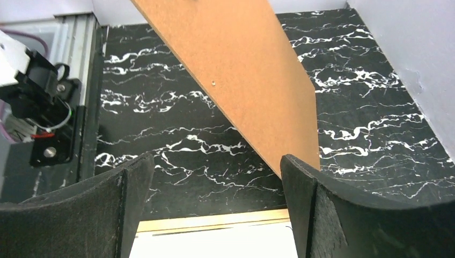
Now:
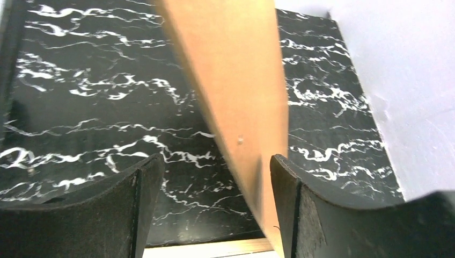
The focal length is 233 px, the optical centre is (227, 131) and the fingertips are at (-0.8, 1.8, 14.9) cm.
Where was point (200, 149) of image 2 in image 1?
[232, 141]
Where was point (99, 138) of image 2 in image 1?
[155, 141]
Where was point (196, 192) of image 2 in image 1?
[232, 175]
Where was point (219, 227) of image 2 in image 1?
[254, 202]
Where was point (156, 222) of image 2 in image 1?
[202, 199]
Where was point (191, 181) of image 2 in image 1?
[227, 166]
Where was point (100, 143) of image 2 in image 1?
[156, 144]
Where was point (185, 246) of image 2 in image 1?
[226, 216]
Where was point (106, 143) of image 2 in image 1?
[160, 143]
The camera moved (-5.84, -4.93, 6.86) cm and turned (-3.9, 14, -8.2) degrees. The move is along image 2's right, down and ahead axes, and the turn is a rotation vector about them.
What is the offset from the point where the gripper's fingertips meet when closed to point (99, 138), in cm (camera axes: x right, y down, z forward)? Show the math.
Same point in image 1: (155, 141)
Lens distortion: small
With the camera's turn undone = (155, 141) rotated by (3.9, -14, 8.2) degrees = (87, 109)
Disparity in y = 109 − 138 = -29 px
Pixels from centre = 109 − 131 = -22 px
Depth = (focal length × move down − pixels from centre × move ahead) / disparity = (233 × (-4.93) − (-22) × 6.86) / (-29) = (-1148.69 − (-150.92)) / (-29) = -997.77 / (-29) = 34.4 cm
Right of the camera ≈ -19.1 cm
Down from the camera ≈ 1.1 cm
From the fingertips = (right, down, depth) − fingertips = (-19.1, 1.1, 34.4) − (-0.8, 1.8, 14.9) = (-18.3, -0.7, 19.5) cm
Between the fingers? no
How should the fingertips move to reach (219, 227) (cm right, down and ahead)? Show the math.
Same point in image 1: (254, 202)
Lens distortion: small
With the camera's turn undone = (254, 202) rotated by (3.9, -14, 8.2) degrees = (188, 184)
Disparity in y = 184 − 227 = -43 px
Pixels from centre = 184 − 131 = 53 px
Depth = (focal length × move down − pixels from centre × move ahead) / disparity = (233 × (-4.93) − 53 × 6.86) / (-43) = (-1148.69 − 363.58) / (-43) = -1512.27 / (-43) = 35.2 cm
Right of the camera = (x − centre x) × depth / focal length = (219 − 227) × 35.2 / 233 = -1.2 cm
Down from the camera = (y − centre y) × depth / focal length = (227 − 131) × 35.2 / 233 = 14.5 cm
From the fingertips = (right, down, depth) − fingertips = (-1.2, 14.5, 35.2) − (-0.8, 1.8, 14.9) = (-0.4, 12.7, 20.3) cm
Between the fingers? no
